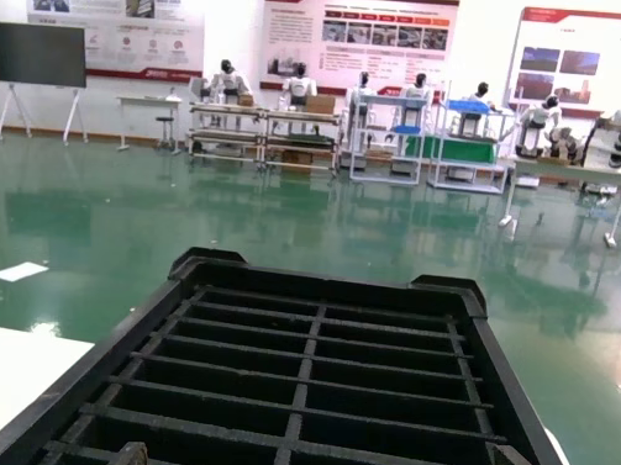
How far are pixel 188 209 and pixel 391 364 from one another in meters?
3.819

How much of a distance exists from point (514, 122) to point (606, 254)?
2239 millimetres

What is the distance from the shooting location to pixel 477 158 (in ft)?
18.081

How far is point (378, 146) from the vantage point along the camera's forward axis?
587.9cm

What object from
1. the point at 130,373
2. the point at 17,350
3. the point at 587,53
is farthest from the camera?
the point at 587,53

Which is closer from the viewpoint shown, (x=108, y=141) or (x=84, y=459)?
(x=84, y=459)

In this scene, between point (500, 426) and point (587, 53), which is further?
point (587, 53)

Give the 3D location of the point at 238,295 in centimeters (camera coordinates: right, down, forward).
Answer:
(-8.2, 7.2, 54.6)

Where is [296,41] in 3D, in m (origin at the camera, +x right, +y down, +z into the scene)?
(-0.175, -2.392, 6.128)

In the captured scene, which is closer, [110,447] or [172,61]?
[110,447]

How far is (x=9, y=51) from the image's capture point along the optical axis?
20.438 feet

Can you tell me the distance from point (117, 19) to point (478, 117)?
467.8 cm

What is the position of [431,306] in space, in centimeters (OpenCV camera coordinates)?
(13.6, 8.4, 54.9)

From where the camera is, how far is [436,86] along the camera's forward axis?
592.5 cm

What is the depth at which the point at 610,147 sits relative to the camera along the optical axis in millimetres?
4254

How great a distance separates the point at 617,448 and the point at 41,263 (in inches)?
114.79

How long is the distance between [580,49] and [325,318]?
255.12 inches

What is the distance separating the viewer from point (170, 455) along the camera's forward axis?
324mm

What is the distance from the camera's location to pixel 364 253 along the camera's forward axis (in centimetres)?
340.5

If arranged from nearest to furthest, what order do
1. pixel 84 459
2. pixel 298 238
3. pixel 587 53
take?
pixel 84 459
pixel 298 238
pixel 587 53

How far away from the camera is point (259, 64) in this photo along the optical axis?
6250mm

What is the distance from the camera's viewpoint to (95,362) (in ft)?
1.179

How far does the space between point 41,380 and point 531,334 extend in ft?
8.110
